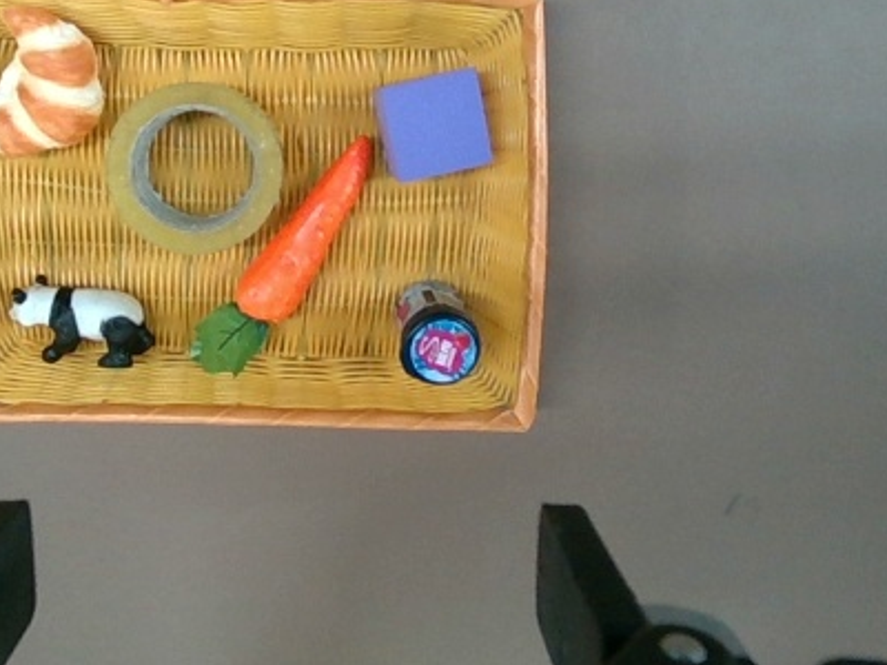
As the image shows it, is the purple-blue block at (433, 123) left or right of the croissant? right
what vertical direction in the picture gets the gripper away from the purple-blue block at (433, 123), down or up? down
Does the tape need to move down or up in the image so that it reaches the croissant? up
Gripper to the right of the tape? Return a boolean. true
